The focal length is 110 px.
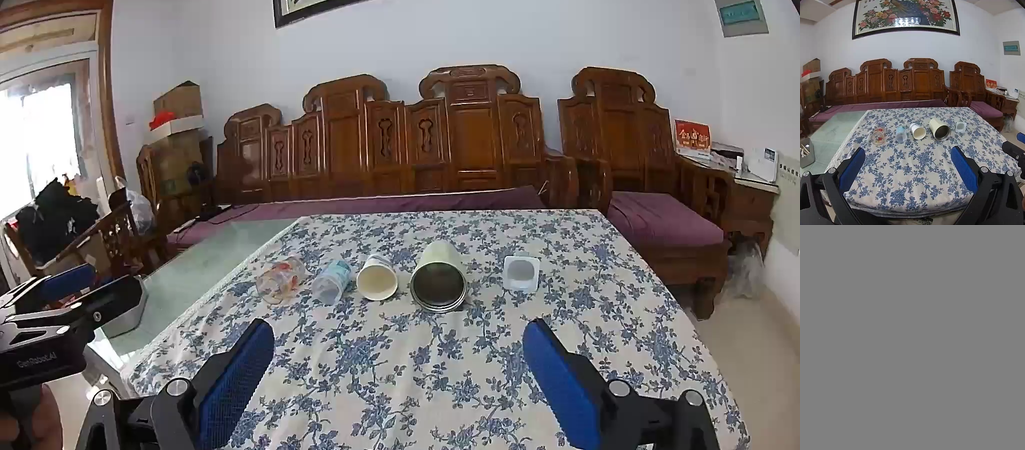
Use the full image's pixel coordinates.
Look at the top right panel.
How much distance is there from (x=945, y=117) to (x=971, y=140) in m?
0.300

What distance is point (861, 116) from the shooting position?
82.1 cm

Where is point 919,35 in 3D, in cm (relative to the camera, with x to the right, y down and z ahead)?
(12.3, -122.5, 136.3)

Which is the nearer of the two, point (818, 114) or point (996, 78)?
point (818, 114)

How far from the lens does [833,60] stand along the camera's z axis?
4.569 ft

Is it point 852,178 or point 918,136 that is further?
point 918,136

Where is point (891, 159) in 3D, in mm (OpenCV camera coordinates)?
(-88, 196, 412)

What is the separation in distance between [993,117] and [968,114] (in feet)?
1.906

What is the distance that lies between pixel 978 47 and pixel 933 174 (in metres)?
2.092

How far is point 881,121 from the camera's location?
2.395ft

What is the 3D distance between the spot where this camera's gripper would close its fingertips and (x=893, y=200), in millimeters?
255

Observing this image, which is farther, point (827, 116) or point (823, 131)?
point (827, 116)

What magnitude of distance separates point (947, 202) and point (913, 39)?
1.839 meters

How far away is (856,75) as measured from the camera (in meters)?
1.496

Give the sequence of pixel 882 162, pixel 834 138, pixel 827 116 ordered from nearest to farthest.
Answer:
pixel 882 162, pixel 834 138, pixel 827 116

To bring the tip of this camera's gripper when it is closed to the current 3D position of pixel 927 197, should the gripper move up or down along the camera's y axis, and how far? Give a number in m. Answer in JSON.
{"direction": "down", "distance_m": 0.219}

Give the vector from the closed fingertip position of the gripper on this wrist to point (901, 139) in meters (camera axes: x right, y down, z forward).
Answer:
(-0.052, 0.098, 0.402)

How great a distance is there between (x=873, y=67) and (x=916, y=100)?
0.854 meters

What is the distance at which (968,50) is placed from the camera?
142.8 cm

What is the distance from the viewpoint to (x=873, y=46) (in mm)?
1395

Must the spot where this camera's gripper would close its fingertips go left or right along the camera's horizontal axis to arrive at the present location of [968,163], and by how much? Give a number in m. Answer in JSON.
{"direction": "right", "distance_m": 0.055}

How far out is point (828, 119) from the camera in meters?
0.768

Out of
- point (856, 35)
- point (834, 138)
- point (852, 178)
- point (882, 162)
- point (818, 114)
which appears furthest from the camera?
point (856, 35)

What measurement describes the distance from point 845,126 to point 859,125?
121 mm

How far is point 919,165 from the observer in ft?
1.251

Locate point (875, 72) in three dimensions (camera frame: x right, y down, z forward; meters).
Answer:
(-0.569, -0.633, 1.498)

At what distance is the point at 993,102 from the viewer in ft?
4.324
